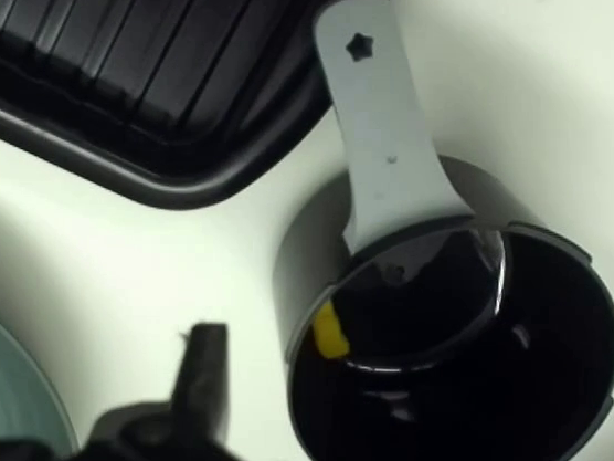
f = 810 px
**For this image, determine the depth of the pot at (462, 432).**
Somewhere near 31.3 cm.

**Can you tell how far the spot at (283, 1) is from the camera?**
Maybe 28.4 cm.

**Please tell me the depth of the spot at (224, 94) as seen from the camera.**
29.7 cm.

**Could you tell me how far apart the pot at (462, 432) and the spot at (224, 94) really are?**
The distance is about 15.7 cm.

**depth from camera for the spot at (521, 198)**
33.0 cm, roughly.

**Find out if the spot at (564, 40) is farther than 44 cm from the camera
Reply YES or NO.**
NO

